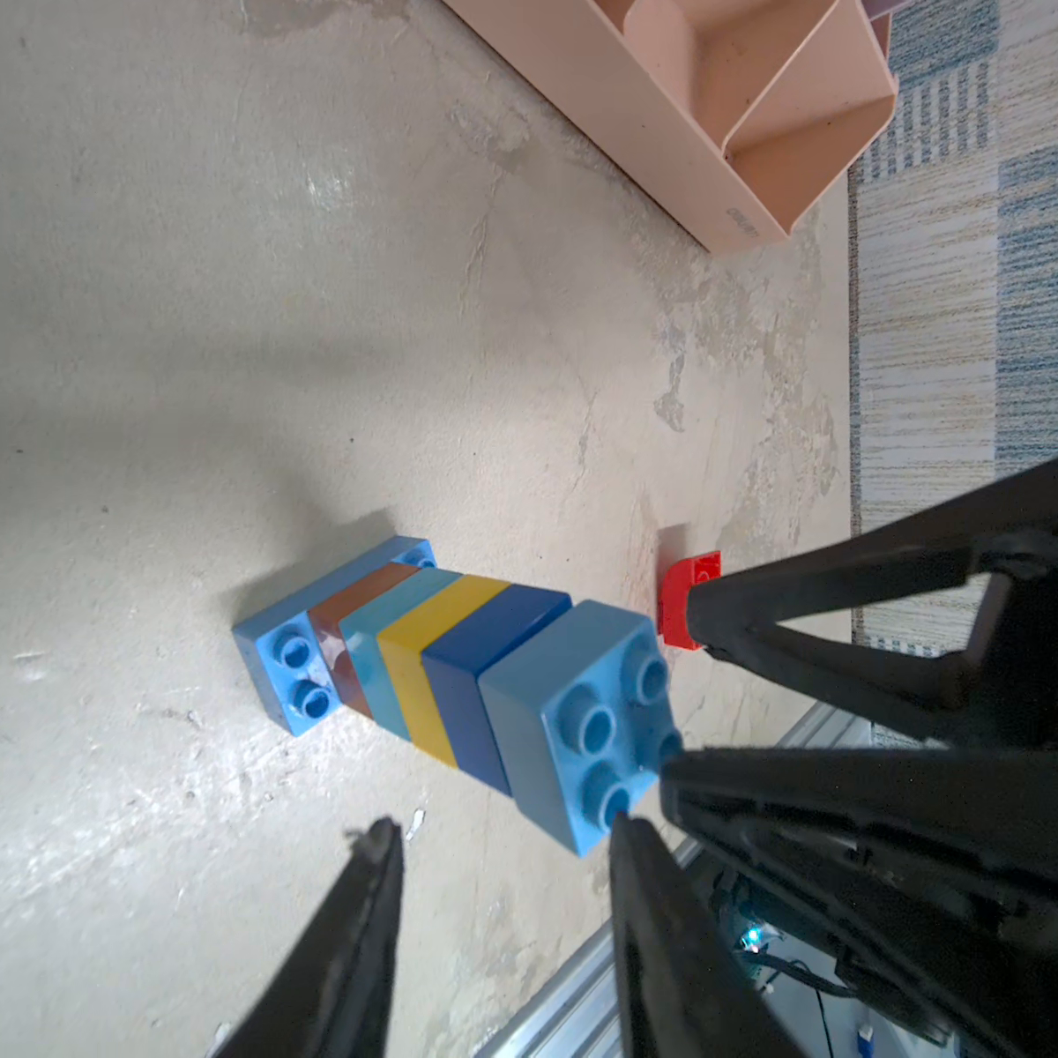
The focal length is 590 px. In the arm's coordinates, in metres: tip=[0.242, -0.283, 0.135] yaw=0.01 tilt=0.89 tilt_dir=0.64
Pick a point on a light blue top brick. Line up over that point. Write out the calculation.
Light blue top brick: at (576, 724)
Going straight down, the gripper lands at: (248, 699)
Offset right in the picture ~ 0.012 m
Offset up in the picture ~ 0.016 m, ignoring height (the point only appears below the landing spot because of the viewpoint)
Picture right, in the arm's axes = (cos(yaw), sin(yaw)) = (cos(0.01), sin(0.01)) = (1.000, 0.010)
Picture up, in the arm's axes = (-sin(yaw), cos(yaw)) = (-0.010, 1.000)
Move = offset right * picture right + offset up * picture up = 0.012 * (1.000, 0.010) + 0.016 * (-0.010, 1.000) = (0.012, 0.016) m
Target = tip + move = (0.242, -0.283) + (0.012, 0.016) = (0.254, -0.267) m
Distance to move = sqrt(0.012**2 + 0.016**2) = 0.02000 m
Already lined up (within 0.02 m)? 0.02000 >= 0.02, so no
